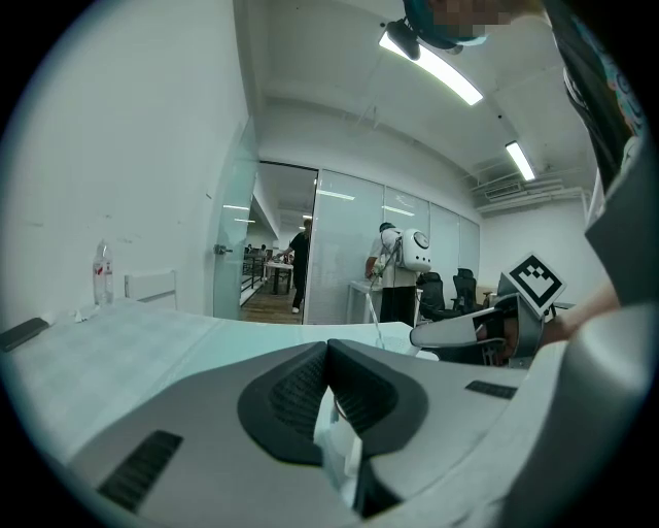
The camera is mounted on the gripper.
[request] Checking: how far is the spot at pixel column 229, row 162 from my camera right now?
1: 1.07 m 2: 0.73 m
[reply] 1
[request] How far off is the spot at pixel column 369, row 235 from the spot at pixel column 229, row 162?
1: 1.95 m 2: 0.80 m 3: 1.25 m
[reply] 1
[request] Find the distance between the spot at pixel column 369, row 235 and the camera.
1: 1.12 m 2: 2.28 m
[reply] 2
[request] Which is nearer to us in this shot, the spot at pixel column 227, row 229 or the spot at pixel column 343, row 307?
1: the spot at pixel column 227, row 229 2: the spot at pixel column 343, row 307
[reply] 1
